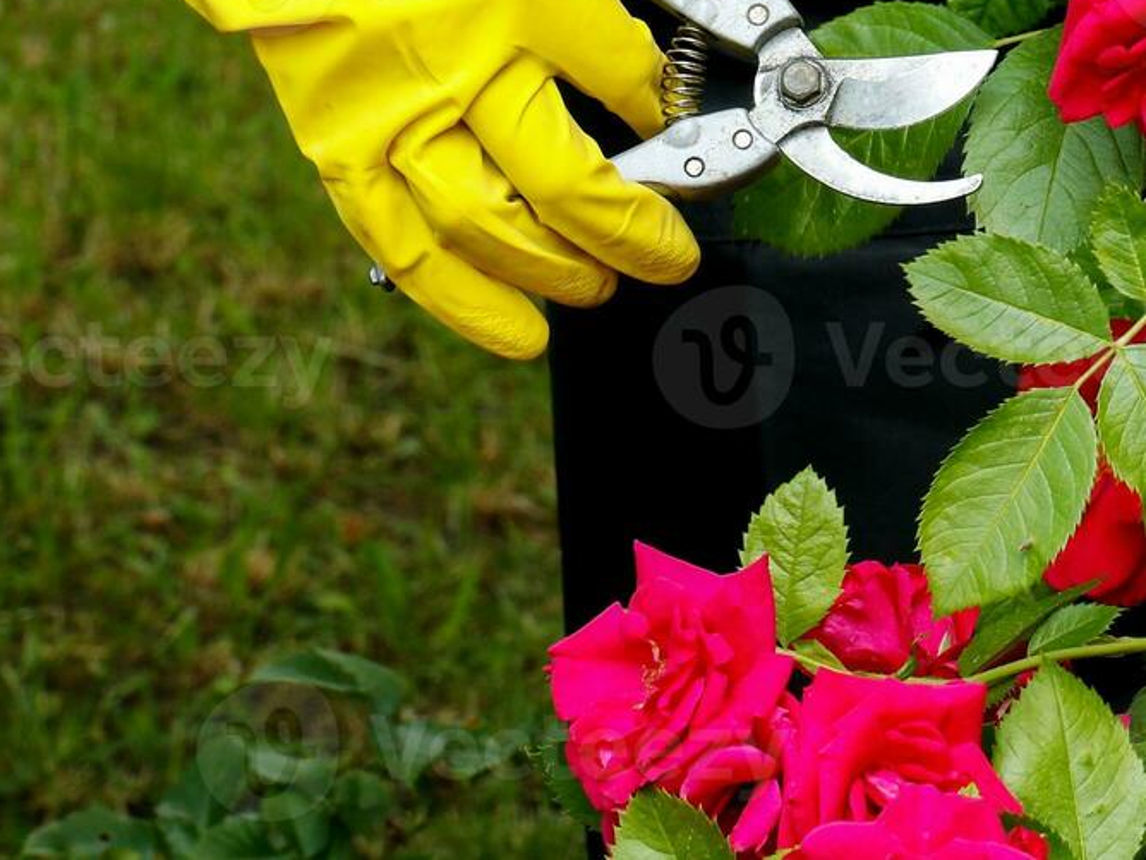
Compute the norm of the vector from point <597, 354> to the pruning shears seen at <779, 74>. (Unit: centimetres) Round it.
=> 24 cm
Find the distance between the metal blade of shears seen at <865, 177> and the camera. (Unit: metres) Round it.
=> 1.02 m
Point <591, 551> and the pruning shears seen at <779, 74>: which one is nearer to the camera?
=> The pruning shears seen at <779, 74>
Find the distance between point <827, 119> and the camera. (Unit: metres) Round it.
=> 1.04 m
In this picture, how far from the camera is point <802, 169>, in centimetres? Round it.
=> 104 cm
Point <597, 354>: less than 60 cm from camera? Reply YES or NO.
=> NO
